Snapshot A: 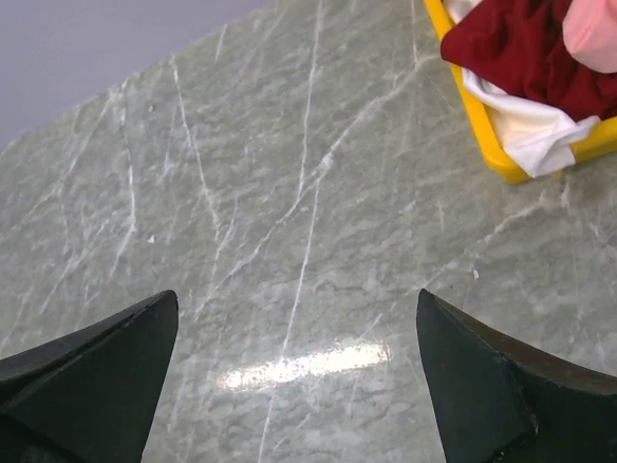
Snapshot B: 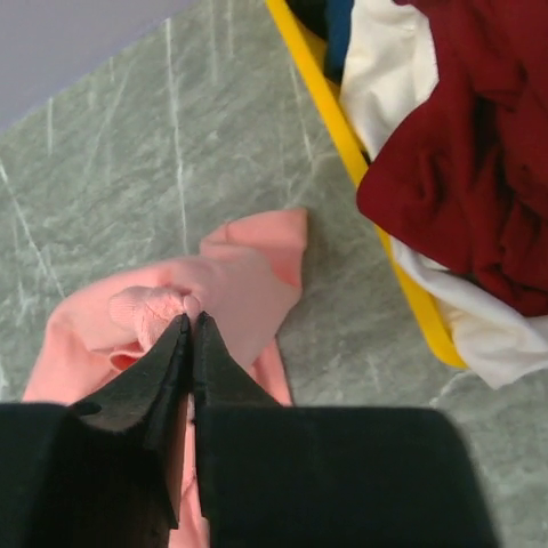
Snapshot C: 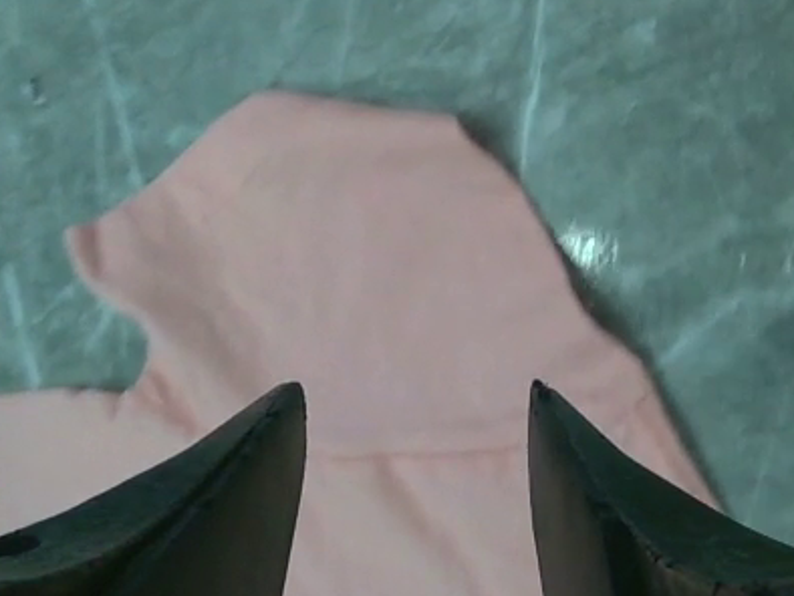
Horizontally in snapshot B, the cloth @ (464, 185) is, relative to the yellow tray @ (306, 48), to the right.
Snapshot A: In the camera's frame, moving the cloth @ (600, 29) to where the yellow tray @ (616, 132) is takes 29 mm to the right, 54 mm down and 26 mm forward.
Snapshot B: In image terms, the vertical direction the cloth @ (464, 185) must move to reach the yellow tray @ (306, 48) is up.
